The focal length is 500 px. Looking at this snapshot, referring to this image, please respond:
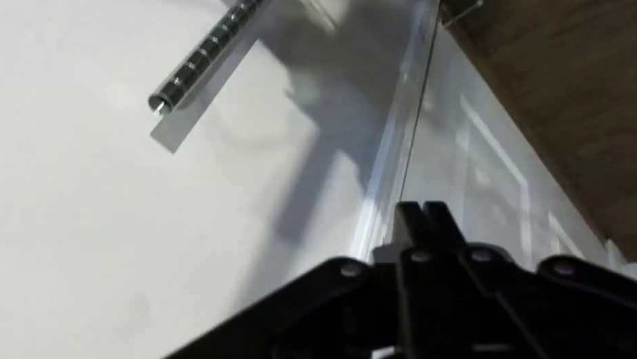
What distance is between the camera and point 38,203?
1.186 ft

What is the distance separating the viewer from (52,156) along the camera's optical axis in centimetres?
38.0

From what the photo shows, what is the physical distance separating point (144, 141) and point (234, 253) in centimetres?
12.8

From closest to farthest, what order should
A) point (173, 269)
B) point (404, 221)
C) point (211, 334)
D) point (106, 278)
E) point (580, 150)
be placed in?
1. point (211, 334)
2. point (404, 221)
3. point (106, 278)
4. point (173, 269)
5. point (580, 150)

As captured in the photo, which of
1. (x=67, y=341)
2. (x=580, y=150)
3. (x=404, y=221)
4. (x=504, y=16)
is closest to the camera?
(x=404, y=221)

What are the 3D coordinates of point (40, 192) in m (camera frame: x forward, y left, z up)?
(0.366, 0.199, -0.010)

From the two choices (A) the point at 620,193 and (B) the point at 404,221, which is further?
(A) the point at 620,193

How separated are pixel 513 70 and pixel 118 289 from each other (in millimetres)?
1161

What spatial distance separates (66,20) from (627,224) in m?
1.62

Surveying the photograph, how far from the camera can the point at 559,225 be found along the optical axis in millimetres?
1277

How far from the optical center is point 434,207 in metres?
0.16

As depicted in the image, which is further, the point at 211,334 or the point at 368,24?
the point at 368,24

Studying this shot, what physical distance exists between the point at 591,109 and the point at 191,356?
4.660ft

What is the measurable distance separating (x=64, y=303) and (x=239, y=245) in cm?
16.5

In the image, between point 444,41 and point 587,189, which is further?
point 587,189

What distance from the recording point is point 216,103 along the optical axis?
526 millimetres

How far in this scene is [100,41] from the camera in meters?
0.45

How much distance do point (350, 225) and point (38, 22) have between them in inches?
15.03

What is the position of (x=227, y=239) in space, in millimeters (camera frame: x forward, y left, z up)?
(467, 84, -56)

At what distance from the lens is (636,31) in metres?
1.13

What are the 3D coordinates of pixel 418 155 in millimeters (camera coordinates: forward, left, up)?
(807, -162, 38)

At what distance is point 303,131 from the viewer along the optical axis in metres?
0.62

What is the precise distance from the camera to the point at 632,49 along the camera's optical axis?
3.798 ft
